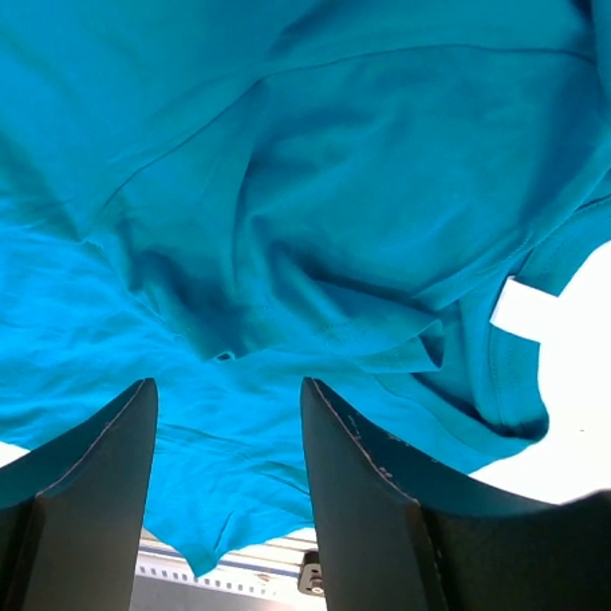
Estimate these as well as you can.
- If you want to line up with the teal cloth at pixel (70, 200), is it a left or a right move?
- left
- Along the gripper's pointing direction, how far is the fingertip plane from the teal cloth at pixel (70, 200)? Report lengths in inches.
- 3.9 inches
